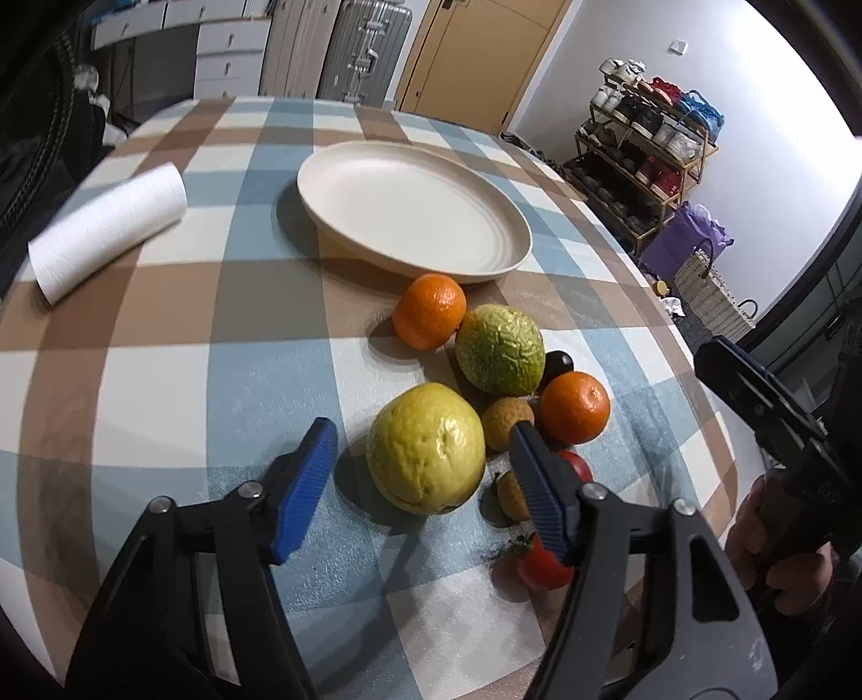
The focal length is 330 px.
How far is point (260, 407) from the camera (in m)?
0.138
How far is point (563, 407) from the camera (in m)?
0.160
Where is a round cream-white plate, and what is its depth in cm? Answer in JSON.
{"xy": [414, 212], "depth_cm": 26.9}
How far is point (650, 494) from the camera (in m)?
0.176
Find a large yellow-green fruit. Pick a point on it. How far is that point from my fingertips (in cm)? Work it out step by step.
Where the fingertips would meet: at (421, 425), depth ≈ 13.1 cm
Large yellow-green fruit: at (426, 441), depth ≈ 10.7 cm
Forward = object depth - fingertip depth = 10.7 - 13.1 = -2.4 cm
Right of the fingertips ≈ 0.2 cm
Down from the fingertips ≈ -0.1 cm
Distance = √(forward² + right² + down²) = √((-2.4)² + 0.2² + (-0.1)²) = 2.4 cm
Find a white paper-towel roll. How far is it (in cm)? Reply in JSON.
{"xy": [162, 197], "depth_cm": 15.3}
